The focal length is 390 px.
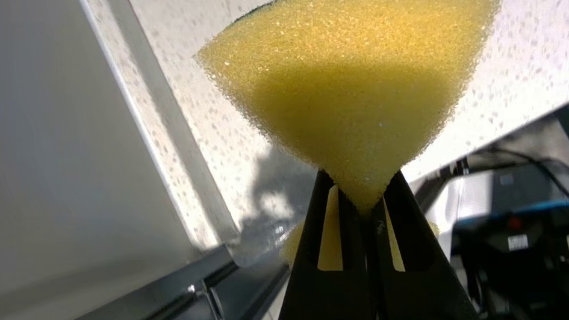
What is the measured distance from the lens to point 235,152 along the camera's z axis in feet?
1.014

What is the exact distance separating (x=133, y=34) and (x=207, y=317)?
8.58 inches

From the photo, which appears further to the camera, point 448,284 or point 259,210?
point 259,210

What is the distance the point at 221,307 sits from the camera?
33.1 centimetres

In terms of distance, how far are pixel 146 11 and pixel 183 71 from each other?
0.186 feet

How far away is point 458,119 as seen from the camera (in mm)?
275

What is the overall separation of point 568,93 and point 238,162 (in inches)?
9.75

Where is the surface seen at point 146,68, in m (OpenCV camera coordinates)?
(-0.095, -0.064, 0.288)

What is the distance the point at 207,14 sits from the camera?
315 mm

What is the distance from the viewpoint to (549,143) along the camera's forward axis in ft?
3.359

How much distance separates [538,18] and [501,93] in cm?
6.1

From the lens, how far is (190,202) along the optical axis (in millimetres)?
263

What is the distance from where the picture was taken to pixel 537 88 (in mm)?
263

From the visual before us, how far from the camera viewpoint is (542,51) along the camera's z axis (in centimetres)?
26.3

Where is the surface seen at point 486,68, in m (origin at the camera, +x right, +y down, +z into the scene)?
(0.147, -0.067, 0.271)

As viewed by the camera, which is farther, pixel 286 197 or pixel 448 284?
pixel 286 197

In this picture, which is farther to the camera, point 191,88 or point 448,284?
point 191,88
